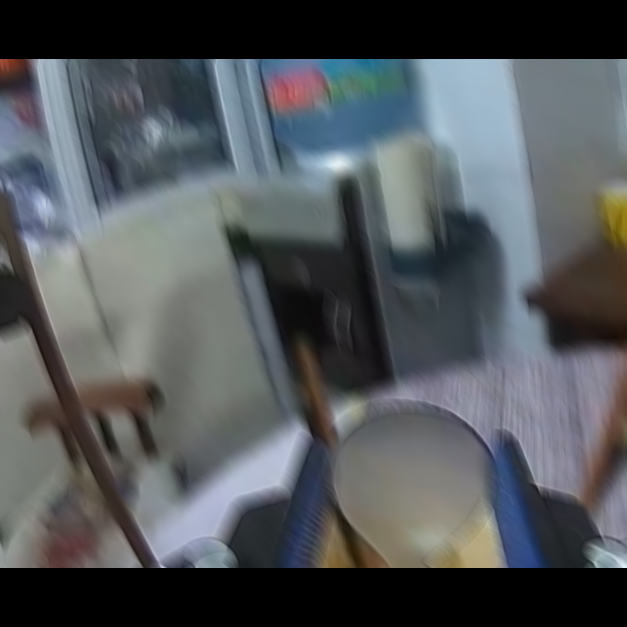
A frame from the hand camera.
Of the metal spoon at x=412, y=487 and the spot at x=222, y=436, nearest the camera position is the metal spoon at x=412, y=487.
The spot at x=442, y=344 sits 40.8 in from the camera.
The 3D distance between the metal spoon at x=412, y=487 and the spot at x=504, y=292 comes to 37.6 in.
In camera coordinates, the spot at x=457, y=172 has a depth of 38.7 in.
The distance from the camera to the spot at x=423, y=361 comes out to 39.9 in.
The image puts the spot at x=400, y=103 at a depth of 37.0 in.
